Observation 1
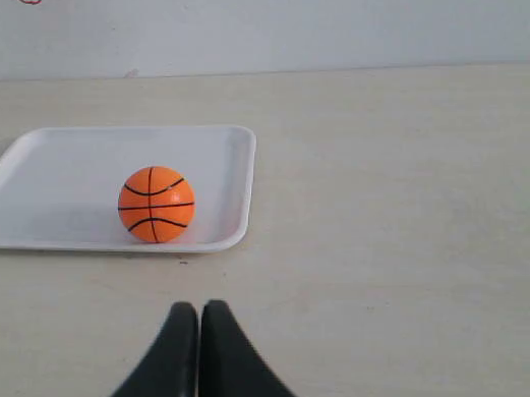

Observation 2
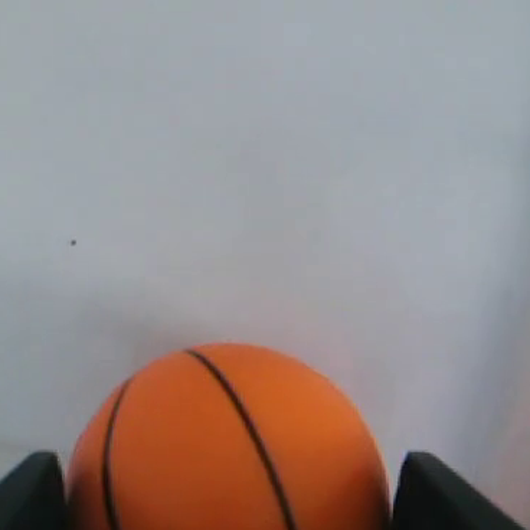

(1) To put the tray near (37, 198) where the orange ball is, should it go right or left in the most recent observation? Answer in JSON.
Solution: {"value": "right"}
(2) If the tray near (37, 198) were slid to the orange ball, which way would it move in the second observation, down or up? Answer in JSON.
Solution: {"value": "down"}
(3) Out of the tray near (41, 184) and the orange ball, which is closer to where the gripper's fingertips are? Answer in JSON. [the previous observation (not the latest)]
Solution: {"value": "orange ball"}
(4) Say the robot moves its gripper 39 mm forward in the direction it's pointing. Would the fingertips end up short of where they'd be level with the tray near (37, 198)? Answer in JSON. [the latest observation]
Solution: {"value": true}
